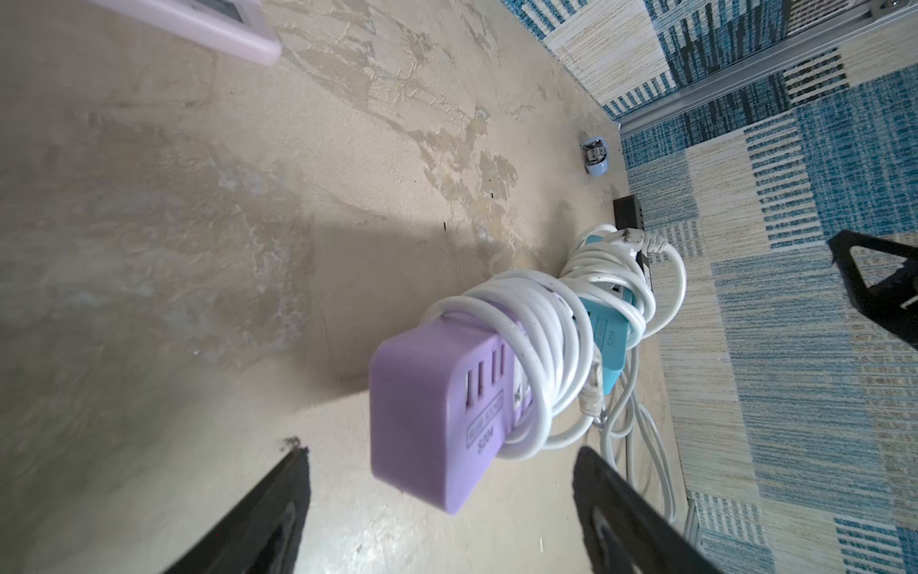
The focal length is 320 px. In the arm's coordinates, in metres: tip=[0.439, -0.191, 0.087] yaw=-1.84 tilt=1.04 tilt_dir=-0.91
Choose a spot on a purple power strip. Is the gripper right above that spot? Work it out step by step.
Purple power strip: pixel (444, 417)
Spot straight below the gripper: (444, 460)
Error right in the image: about -0.005 m
Error up in the image: about 0.012 m
Image right, in the arm's axes = (cos(yaw), sin(yaw)) = (cos(-1.84), sin(-1.84)) = (-0.266, -0.964)
Image up, in the arm's axes = (-sin(yaw), cos(yaw)) = (0.964, -0.266)
Move = error right * image right + error up * image up = -0.005 * (-0.266, -0.964) + 0.012 * (0.964, -0.266) = (0.013, 0.002) m
New position = tip + move = (0.439, -0.191) + (0.013, 0.002) = (0.452, -0.189) m
Length of the move = sqrt(0.013^2 + 0.002^2) = 0.013 m
Lined up (within 0.02 m)? 0.013 < 0.02, so yes
